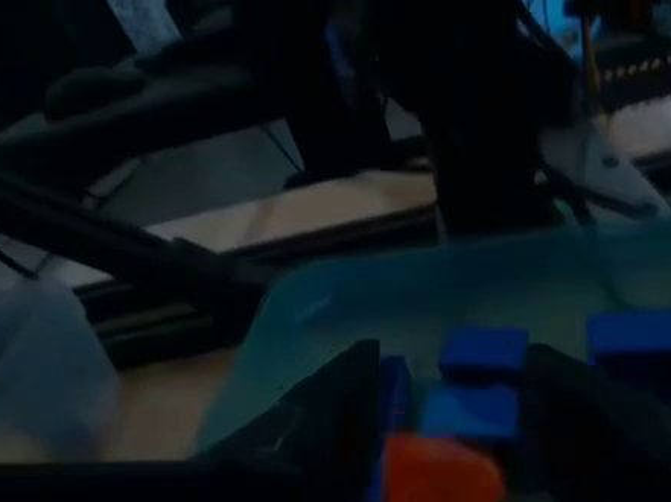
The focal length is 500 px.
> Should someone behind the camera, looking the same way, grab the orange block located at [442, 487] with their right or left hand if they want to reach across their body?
Left
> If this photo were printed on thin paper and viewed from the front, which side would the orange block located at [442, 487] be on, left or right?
Right
